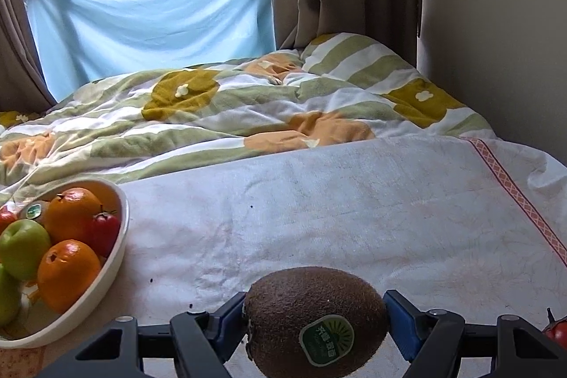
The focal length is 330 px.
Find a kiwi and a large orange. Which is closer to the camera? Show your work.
Kiwi: pixel (316, 322), depth ≈ 11.4 cm
Large orange: pixel (68, 268), depth ≈ 18.8 cm
Comparison: 11.4 < 18.8
Closer to the camera: kiwi
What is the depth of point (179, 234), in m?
0.27
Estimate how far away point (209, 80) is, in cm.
85.2
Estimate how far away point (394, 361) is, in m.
0.19
